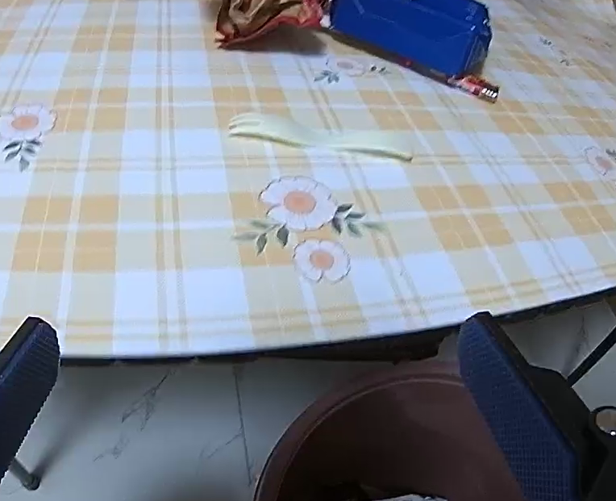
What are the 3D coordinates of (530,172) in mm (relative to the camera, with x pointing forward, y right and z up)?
(320, 157, 49)

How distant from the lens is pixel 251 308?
21.0 centimetres

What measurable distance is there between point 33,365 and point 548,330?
3.129 feet

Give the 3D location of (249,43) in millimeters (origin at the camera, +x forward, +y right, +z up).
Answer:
(369, -45, 164)

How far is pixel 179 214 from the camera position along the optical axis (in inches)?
9.33

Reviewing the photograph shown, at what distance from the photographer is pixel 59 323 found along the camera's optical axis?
0.184 m

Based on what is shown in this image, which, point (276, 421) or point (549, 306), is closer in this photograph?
point (549, 306)

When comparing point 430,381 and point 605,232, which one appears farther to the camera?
point 430,381

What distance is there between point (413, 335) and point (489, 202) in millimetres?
114

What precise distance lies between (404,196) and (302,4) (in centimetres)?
18.1

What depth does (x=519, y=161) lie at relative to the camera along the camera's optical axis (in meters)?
0.327

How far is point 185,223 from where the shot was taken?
9.22 inches

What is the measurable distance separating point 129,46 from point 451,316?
299 mm

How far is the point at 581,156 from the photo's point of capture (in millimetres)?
351

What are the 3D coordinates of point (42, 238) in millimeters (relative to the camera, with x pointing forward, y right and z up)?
(209, -124, 3)

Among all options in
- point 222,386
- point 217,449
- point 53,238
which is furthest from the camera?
point 222,386

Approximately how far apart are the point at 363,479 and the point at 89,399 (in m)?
0.393

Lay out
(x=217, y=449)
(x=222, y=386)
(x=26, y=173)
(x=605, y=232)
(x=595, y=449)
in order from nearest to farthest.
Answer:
(x=595, y=449)
(x=26, y=173)
(x=605, y=232)
(x=217, y=449)
(x=222, y=386)

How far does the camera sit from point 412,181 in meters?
0.288

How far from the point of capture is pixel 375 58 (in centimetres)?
39.0

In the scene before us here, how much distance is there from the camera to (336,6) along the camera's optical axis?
1.215 feet

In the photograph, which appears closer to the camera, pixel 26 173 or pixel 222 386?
pixel 26 173

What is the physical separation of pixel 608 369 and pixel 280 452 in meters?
0.788
